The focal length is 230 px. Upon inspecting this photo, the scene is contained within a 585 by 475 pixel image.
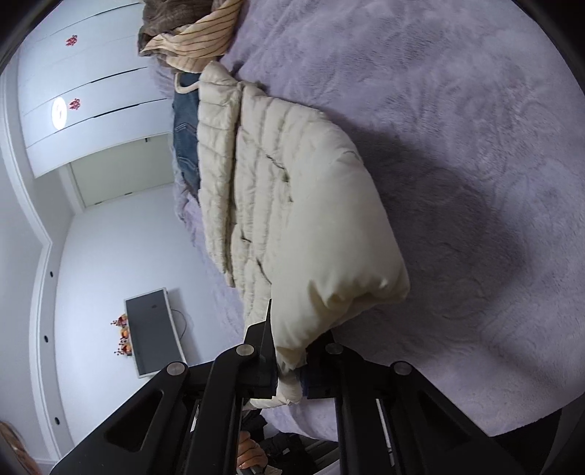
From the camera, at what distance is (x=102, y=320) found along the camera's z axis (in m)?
1.371

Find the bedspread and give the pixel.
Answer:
(475, 145)

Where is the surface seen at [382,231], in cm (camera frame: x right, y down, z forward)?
(3.0, -0.5, 6.6)

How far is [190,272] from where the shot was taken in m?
1.931

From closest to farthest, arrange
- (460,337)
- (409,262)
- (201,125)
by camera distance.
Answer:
(460,337) < (409,262) < (201,125)

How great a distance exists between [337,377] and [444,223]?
86 mm

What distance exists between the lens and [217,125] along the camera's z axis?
0.271 meters

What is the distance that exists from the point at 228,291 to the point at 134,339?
4.434ft

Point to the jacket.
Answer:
(311, 219)

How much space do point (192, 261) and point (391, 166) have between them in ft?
6.996

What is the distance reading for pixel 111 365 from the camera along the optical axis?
1172 millimetres

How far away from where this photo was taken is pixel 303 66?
14.2 centimetres

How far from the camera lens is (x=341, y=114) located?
0.128 metres

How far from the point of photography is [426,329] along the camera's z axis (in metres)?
0.107

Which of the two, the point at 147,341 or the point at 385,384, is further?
the point at 147,341

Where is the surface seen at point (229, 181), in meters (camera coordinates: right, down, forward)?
(-0.084, -0.097, 0.307)

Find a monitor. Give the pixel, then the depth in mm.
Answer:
(153,333), 1442 mm

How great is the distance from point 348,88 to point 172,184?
10.118ft

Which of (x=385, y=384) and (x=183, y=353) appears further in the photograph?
(x=183, y=353)

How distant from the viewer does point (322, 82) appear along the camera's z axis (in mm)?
131
